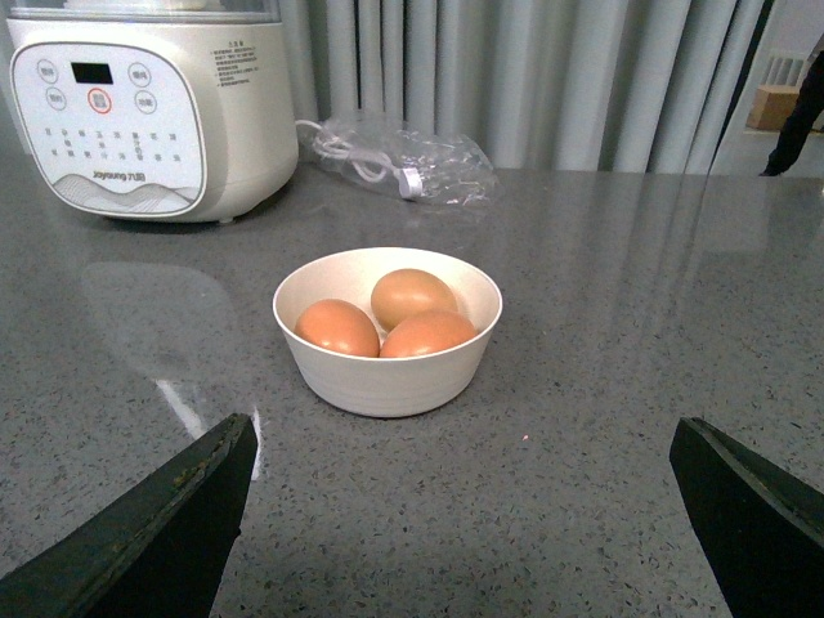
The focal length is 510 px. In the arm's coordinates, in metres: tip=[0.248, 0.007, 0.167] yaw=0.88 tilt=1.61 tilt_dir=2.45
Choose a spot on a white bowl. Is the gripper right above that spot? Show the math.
White bowl: at (370, 386)
Spot straight below the gripper: below the image
Offset right in the image ~ -0.029 m
Offset up in the image ~ 0.112 m
Image right, in the arm's axes = (cos(yaw), sin(yaw)) = (cos(0.88), sin(0.88)) = (0.637, 0.771)
Image up, in the arm's axes = (-sin(yaw), cos(yaw)) = (-0.771, 0.637)
Move = offset right * image right + offset up * image up = -0.029 * (0.637, 0.771) + 0.112 * (-0.771, 0.637) = (-0.105, 0.049) m
Target = tip + move = (0.248, 0.007) + (-0.105, 0.049) = (0.143, 0.056) m
Distance to move = sqrt((-0.105)**2 + 0.049**2) = 0.116 m
Lined up (within 0.02 m)? 0.116 >= 0.02, so no
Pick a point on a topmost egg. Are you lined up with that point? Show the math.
Topmost egg: at (404, 292)
Spot straight below the gripper: below the image
Offset right in the image ~ -0.015 m
Offset up in the image ~ 0.183 m
Image right, in the arm's axes = (cos(yaw), sin(yaw)) = (cos(0.88), sin(0.88)) = (0.637, 0.771)
Image up, in the arm's axes = (-sin(yaw), cos(yaw)) = (-0.771, 0.637)
Move = offset right * image right + offset up * image up = -0.015 * (0.637, 0.771) + 0.183 * (-0.771, 0.637) = (-0.151, 0.105) m
Target = tip + move = (0.248, 0.007) + (-0.151, 0.105) = (0.097, 0.112) m
Distance to move = sqrt((-0.151)**2 + 0.105**2) = 0.184 m
Lined up (within 0.02 m)? 0.184 >= 0.02, so no
